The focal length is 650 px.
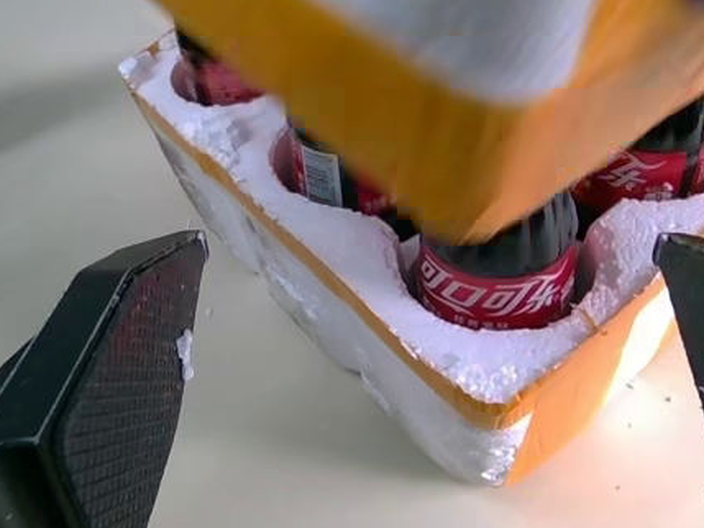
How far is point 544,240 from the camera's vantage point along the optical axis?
0.628 ft

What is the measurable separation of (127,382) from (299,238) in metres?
0.17

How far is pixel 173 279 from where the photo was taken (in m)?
0.09

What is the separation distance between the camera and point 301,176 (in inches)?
10.05

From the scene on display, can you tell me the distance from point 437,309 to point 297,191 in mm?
82

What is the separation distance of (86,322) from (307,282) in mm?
192

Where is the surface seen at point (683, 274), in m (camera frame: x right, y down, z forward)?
(0.050, 0.001, 0.098)

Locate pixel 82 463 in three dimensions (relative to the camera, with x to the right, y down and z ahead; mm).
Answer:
(-26, 19, 62)

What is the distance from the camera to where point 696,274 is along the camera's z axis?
0.09 meters

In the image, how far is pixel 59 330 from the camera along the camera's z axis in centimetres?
6.8

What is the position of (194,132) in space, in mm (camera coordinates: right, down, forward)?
(-68, -57, 276)

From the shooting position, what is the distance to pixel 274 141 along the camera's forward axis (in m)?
0.27

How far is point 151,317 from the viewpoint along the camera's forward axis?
0.259 feet

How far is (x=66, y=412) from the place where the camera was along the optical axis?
0.06 m

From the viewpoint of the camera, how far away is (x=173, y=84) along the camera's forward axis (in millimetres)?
307

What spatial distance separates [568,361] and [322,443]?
124 millimetres

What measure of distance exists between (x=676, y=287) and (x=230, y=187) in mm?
195
